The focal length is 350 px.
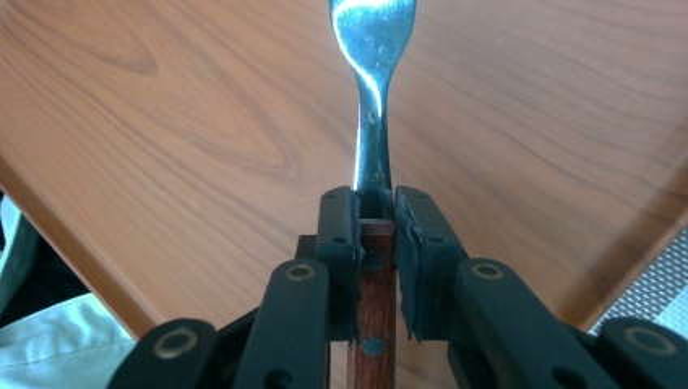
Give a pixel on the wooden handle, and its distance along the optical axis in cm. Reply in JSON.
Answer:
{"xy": [374, 299], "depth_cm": 8.9}

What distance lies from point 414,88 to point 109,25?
0.183m

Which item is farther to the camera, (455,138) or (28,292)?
(28,292)

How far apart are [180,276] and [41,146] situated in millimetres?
132

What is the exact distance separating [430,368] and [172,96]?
18.3 centimetres

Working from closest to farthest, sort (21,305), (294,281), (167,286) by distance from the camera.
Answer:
(294,281), (167,286), (21,305)

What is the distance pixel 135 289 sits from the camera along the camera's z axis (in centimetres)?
19.4

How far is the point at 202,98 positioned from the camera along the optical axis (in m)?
0.181

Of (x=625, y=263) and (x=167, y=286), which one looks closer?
(x=625, y=263)

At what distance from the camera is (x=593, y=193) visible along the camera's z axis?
4.95 inches

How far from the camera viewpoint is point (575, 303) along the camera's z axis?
12.7 cm

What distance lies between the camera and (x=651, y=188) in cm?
12.0

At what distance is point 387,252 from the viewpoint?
0.089m

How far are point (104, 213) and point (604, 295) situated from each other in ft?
0.802

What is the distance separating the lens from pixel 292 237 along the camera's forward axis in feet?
0.539

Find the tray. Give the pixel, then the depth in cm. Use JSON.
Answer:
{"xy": [164, 122], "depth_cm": 18.9}

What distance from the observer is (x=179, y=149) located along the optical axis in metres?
0.186

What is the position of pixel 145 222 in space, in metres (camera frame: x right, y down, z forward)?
(-0.109, 0.016, 0.193)

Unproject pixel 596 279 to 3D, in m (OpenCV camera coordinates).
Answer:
(0.090, 0.030, 0.125)

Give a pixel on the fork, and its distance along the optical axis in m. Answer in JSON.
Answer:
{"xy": [370, 98], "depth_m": 0.092}
